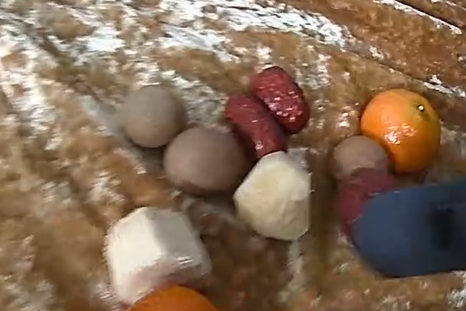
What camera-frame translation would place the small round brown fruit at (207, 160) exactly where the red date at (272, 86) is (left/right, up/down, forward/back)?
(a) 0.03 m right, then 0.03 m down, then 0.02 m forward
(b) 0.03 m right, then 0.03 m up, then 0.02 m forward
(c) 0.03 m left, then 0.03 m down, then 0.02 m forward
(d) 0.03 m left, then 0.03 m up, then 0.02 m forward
b
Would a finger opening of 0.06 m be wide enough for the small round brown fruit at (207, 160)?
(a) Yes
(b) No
a
